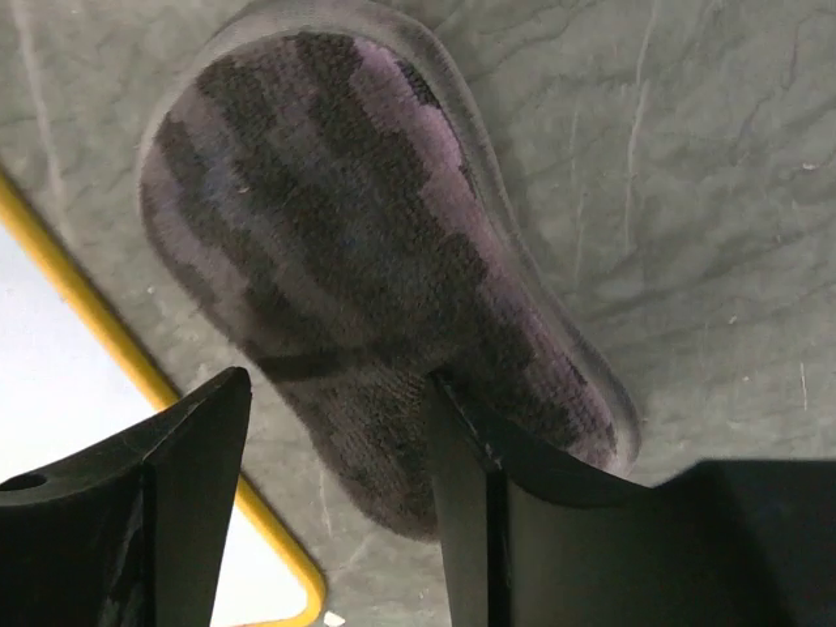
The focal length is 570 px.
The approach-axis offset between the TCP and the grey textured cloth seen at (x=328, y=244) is 14mm.
